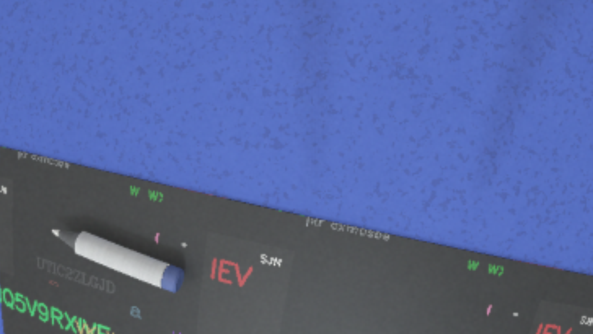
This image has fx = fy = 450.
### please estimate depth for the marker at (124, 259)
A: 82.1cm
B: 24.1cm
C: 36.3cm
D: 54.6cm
B: 24.1cm

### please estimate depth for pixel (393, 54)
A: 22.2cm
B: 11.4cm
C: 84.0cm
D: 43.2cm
A: 22.2cm

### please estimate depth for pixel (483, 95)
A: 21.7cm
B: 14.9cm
A: 21.7cm

